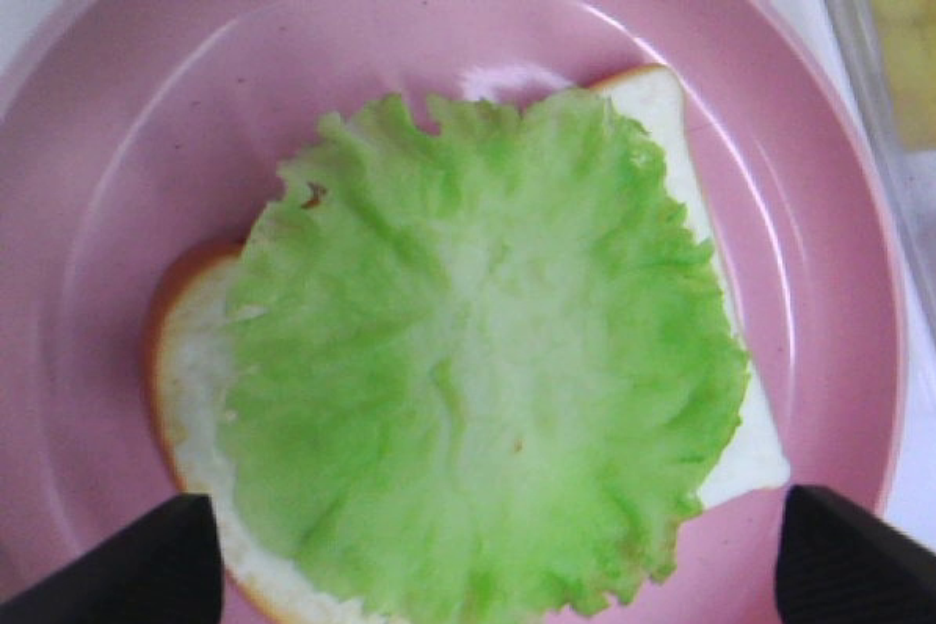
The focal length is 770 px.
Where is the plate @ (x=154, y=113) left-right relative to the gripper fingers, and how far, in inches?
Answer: left by 2.6 inches
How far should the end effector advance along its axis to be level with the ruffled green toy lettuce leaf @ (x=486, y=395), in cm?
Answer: 4.5 centimetres
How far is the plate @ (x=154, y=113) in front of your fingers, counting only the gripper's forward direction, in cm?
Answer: 5.5 centimetres
